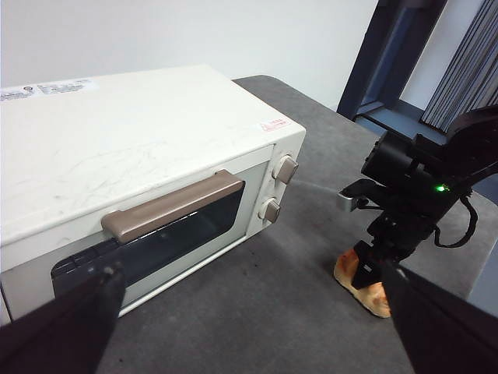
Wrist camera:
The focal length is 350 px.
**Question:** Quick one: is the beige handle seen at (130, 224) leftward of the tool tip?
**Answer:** Yes.

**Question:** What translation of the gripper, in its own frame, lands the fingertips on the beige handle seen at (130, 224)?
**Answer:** Left 9.9 cm; down 5.3 cm; forward 14.5 cm.

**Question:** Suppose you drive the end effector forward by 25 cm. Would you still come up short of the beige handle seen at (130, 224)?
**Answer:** No.

